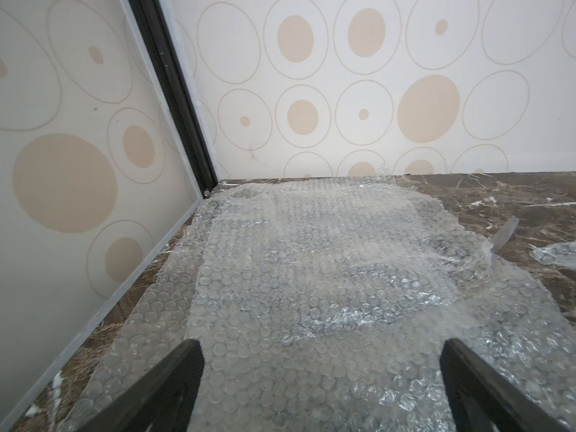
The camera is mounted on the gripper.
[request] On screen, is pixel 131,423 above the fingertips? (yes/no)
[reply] No.
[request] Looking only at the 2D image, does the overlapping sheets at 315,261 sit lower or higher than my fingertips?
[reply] Higher.
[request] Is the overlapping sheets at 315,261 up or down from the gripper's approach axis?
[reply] Down.
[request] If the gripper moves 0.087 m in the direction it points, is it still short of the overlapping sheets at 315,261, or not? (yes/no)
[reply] Yes.
